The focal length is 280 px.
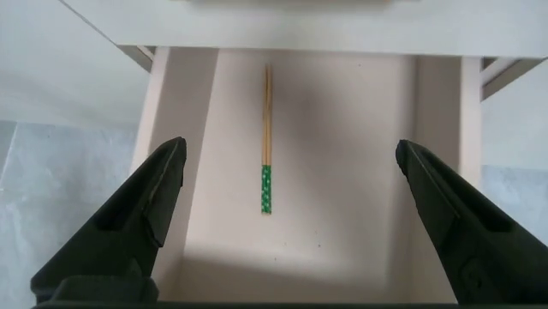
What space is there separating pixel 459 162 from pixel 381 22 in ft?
0.547

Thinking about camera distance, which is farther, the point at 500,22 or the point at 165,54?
the point at 165,54

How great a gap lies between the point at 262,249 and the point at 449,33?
34.6cm

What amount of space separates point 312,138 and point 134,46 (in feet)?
0.885

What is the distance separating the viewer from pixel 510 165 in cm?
62.8

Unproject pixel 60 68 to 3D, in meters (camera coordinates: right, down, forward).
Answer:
(-0.267, -0.108, 0.348)

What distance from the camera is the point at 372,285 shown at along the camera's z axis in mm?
388

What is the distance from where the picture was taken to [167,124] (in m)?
0.337

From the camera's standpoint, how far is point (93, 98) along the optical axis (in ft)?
1.489

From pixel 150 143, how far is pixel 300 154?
0.222 meters

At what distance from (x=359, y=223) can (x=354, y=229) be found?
0.035ft

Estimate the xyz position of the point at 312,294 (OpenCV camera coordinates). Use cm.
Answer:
(5.6, 19.8, 39.3)

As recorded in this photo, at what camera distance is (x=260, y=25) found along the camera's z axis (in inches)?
8.75

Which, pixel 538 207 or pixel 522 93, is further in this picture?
pixel 538 207

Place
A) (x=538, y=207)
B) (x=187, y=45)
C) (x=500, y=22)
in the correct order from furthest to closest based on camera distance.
1. (x=538, y=207)
2. (x=187, y=45)
3. (x=500, y=22)

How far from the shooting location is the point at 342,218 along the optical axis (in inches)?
16.09

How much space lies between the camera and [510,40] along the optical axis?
8.40 inches

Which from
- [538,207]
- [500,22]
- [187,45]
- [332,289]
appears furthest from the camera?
[538,207]

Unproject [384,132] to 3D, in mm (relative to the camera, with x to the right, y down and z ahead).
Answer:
(165, -32, 412)

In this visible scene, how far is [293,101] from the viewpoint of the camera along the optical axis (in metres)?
0.451

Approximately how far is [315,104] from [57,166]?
94.3cm

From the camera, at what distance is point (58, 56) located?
31.5 centimetres

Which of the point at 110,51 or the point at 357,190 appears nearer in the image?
the point at 110,51
